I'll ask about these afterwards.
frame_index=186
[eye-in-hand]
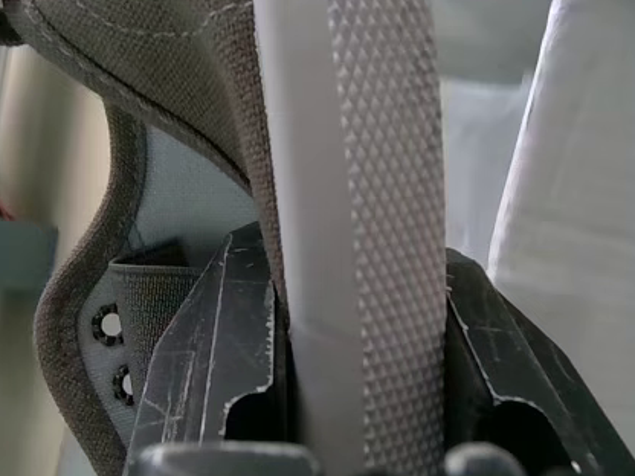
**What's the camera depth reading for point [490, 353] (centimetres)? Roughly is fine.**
The depth is 6 cm.

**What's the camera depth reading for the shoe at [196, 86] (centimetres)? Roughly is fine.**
That's 8 cm.

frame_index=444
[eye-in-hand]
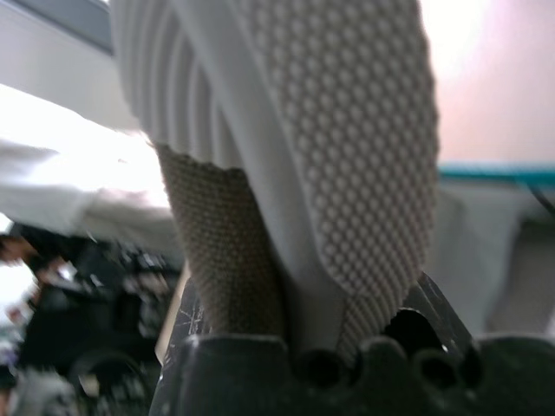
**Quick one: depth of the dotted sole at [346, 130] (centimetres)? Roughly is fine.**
The depth is 6 cm.

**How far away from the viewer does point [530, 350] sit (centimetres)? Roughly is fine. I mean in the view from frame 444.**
That's 6 cm.

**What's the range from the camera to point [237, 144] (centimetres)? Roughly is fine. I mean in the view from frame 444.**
Approximately 6 cm.

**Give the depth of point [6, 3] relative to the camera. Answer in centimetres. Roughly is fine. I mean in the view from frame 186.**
Roughly 9 cm.

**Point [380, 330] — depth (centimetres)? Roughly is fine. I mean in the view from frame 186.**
Approximately 6 cm.

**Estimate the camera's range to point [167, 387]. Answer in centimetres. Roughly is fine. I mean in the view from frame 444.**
Close to 6 cm.

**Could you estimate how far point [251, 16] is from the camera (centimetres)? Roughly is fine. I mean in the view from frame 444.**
5 cm or so.

